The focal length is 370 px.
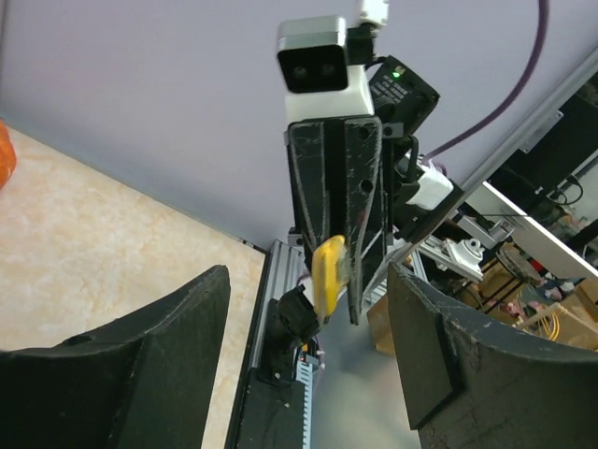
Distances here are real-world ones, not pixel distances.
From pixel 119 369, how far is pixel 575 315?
11.137ft

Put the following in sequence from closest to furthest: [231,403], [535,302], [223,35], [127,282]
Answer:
[231,403], [127,282], [223,35], [535,302]

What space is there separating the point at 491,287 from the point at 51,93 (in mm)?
2915

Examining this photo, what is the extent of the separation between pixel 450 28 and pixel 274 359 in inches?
28.31

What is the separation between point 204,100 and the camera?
2.607 feet

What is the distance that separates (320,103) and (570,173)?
0.897 metres

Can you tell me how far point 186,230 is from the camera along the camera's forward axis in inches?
32.89

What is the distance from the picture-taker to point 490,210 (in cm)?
97.8

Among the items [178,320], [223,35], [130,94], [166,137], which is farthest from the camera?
[166,137]

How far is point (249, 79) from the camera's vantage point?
765 mm

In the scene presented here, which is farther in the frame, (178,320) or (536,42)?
(536,42)

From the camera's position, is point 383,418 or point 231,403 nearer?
point 231,403

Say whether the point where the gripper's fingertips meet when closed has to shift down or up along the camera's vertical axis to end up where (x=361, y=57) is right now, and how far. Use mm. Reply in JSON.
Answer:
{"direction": "up", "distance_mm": 123}

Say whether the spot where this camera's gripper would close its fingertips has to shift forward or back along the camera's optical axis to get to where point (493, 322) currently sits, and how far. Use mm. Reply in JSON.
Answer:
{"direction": "back", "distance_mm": 63}

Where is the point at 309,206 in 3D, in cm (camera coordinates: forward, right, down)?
(22.8, 0.4, -1.2)

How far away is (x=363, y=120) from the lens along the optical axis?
8.94 inches

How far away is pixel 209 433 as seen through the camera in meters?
0.549

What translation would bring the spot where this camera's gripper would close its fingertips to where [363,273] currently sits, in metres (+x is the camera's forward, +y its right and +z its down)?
(0.095, 0.039, 0.013)

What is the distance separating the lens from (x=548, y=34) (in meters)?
0.695

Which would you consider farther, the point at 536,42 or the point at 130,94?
the point at 130,94

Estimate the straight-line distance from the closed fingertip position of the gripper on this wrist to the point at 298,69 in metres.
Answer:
0.139

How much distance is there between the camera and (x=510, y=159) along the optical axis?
0.932 metres

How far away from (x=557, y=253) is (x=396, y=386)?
53.8cm

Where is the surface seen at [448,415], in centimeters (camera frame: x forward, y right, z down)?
(8.2, 3.3, 4.3)

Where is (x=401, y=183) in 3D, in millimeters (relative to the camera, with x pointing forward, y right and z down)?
(357, 95, -40)

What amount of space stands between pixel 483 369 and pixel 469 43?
802mm

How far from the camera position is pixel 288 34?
0.214 meters
